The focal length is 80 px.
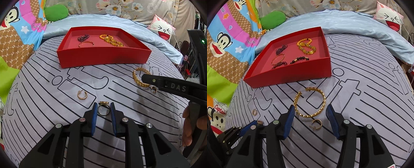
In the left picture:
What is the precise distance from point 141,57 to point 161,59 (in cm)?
17.5

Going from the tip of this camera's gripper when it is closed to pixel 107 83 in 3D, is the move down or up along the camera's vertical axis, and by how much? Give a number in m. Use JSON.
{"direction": "up", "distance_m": 0.036}

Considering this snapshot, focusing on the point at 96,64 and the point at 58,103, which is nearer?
the point at 58,103

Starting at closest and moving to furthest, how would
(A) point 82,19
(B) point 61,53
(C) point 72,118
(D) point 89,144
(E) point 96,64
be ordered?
(D) point 89,144, (C) point 72,118, (B) point 61,53, (E) point 96,64, (A) point 82,19

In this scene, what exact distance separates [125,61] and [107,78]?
0.254 feet

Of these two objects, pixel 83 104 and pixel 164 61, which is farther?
pixel 164 61

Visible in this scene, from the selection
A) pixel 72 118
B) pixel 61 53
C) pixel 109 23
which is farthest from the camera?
pixel 109 23

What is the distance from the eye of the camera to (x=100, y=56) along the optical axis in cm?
17.0

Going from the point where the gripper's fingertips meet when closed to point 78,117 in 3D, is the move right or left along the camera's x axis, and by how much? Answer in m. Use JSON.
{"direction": "left", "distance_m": 0.040}

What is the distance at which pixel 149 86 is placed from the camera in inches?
6.65

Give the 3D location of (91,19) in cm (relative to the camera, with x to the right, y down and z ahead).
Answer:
(-10.6, -57.6, 52.5)

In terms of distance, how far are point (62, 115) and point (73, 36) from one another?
342 millimetres

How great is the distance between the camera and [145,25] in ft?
2.712

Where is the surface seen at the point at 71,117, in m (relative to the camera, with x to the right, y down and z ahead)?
(-0.051, 0.053, 0.111)

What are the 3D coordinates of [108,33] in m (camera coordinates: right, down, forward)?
(0.023, -0.248, 0.333)

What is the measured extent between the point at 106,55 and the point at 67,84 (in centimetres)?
10.6

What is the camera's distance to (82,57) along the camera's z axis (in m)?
0.162

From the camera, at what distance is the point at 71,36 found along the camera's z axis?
0.280 metres

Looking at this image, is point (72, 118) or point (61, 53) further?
point (61, 53)

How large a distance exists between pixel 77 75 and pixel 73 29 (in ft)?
0.877

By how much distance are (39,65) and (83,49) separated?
0.493ft

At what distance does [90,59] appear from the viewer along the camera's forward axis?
0.566 feet

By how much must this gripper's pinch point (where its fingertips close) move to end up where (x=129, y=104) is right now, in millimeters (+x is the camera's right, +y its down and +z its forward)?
(47, 2, 7)

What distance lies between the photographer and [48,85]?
0.139 m

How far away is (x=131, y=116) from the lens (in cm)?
12.4

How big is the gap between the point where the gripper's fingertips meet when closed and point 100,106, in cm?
0.5

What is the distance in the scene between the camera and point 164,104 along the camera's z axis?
14.3 cm
